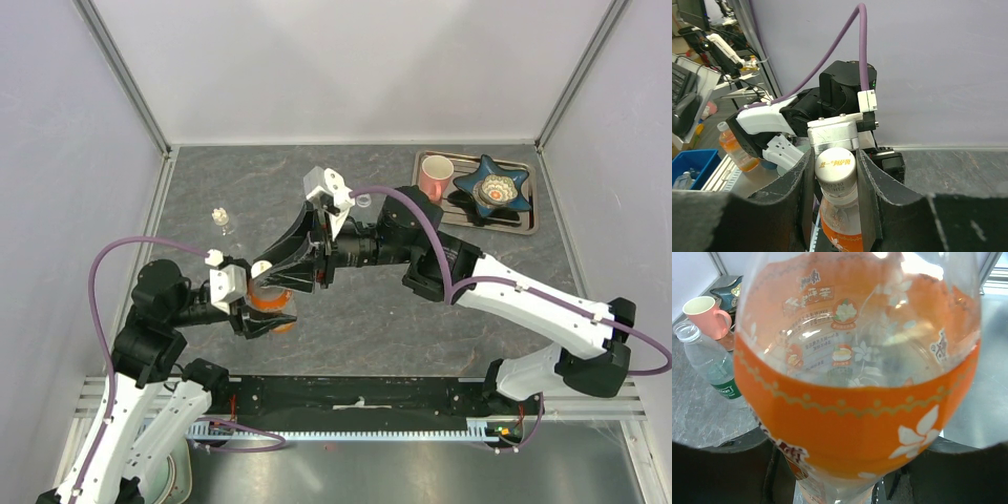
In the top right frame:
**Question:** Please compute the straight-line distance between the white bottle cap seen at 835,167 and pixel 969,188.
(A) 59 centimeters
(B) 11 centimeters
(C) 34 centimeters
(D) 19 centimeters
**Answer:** (A) 59 centimeters

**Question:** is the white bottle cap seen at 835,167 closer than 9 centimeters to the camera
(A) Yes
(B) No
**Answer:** (B) No

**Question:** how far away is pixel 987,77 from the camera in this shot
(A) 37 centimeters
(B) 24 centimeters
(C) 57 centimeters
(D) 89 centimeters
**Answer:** (C) 57 centimeters

